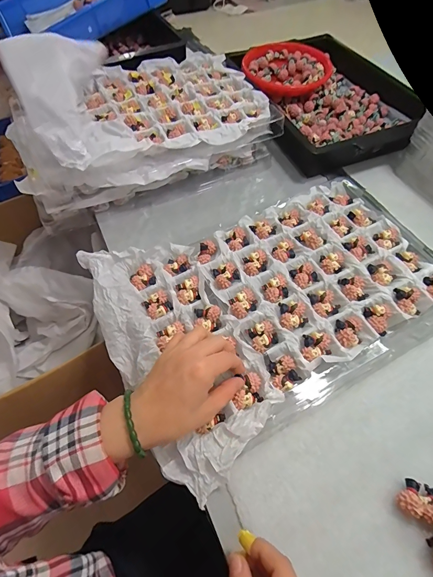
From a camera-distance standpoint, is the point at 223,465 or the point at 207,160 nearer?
the point at 223,465

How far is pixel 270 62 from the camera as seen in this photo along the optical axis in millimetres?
708

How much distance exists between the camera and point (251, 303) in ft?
1.286

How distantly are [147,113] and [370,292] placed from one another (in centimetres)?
44.2

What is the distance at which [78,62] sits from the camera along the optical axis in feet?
1.473

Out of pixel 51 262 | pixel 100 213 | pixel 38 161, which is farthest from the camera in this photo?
pixel 51 262

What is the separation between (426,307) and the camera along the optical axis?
0.402 meters

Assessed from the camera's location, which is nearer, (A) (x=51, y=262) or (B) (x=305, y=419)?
(B) (x=305, y=419)

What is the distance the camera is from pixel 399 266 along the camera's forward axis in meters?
0.428

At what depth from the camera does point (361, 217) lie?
0.479 metres

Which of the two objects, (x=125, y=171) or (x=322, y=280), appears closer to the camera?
(x=322, y=280)

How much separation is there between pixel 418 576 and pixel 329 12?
5.135 feet

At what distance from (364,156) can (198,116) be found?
311 millimetres

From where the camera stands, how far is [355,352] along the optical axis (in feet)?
1.172

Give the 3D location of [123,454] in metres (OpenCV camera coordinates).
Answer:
(-0.076, 0.136, 0.262)

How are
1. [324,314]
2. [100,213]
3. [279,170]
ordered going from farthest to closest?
[279,170] > [100,213] > [324,314]

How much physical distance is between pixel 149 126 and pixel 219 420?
0.441m

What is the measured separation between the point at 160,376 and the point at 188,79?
56.2 centimetres

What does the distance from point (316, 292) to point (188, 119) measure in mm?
346

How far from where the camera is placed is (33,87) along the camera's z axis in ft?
1.270

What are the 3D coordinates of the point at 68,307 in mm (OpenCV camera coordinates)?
(-258, 33, 559)

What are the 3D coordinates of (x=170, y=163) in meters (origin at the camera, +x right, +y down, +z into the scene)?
(-0.071, -0.195, 0.497)

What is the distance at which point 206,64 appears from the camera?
63.4 centimetres
